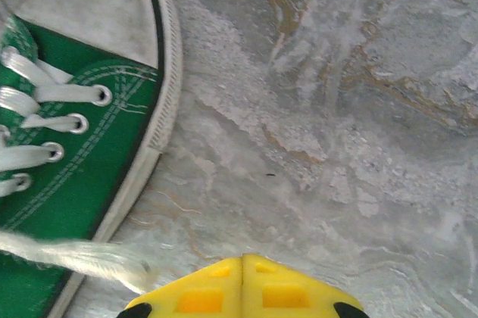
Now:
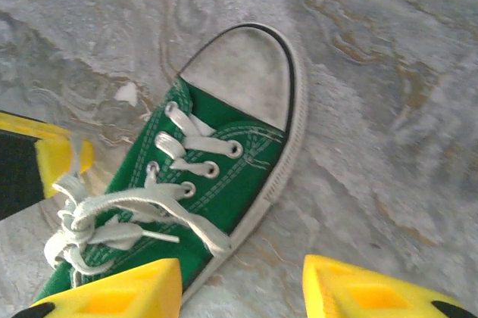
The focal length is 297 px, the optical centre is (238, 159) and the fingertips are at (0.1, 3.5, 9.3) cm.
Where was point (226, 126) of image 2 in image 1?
[86, 68]
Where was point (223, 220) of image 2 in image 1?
[105, 179]
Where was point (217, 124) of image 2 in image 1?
[74, 68]
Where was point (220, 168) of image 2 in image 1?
[88, 120]
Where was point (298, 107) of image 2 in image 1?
[169, 41]
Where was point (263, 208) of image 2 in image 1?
[151, 158]
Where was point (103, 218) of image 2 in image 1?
out of view
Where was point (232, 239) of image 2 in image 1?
[121, 199]
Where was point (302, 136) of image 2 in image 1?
[180, 74]
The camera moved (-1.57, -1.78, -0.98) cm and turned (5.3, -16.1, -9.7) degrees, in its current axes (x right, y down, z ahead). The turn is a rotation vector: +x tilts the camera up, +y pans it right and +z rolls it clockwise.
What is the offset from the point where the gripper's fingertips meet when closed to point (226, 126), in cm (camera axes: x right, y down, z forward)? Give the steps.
In image 1: (86, 68)
Lens distortion: small
Without the rotation = (86, 68) rotated by (-5.3, 16.1, 9.7) degrees = (195, 89)
Disparity in y = 89 - 126 = -37 px
Pixels from centre = 89 - 159 = -70 px
Depth = (focal length * move down - pixels from centre * move ahead) / disparity = (297 * (-1.78) - (-70) * (-0.98)) / (-37) = (-528.66 - 68.6) / (-37) = -597.26 / (-37) = 16.1 cm
Right of the camera = (x - centre x) * depth / focal length = (226 - 238) * 16.1 / 297 = -0.7 cm
Down from the camera = (y - centre y) * depth / focal length = (126 - 159) * 16.1 / 297 = -1.8 cm
From the fingertips = (right, down, depth) - fingertips = (-0.7, -1.8, 16.1) - (0.1, 3.5, 9.3) = (-0.8, -5.3, 6.8) cm
Would the fingertips close on that exact spot? no
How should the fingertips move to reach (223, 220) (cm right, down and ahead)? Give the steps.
In image 1: (105, 179)
Lens distortion: small
Without the rotation = (105, 179) rotated by (-5.3, 16.1, 9.7) degrees = (192, 190)
Disparity in x = 192 - 223 = -31 px
Pixels from centre = 192 - 238 = -46 px
Depth = (focal length * move right - pixels from centre * move ahead) / disparity = (297 * (-1.57) - (-46) * (-0.98)) / (-31) = (-466.29 - 45.08) / (-31) = -511.37 / (-31) = 16.5 cm
Right of the camera = (x - centre x) * depth / focal length = (223 - 238) * 16.5 / 297 = -0.8 cm
Down from the camera = (y - centre y) * depth / focal length = (220 - 159) * 16.5 / 297 = 3.4 cm
From the fingertips = (right, down, depth) - fingertips = (-0.8, 3.4, 16.5) - (0.1, 3.5, 9.3) = (-0.9, -0.1, 7.2) cm
Would the fingertips close on that exact spot? no
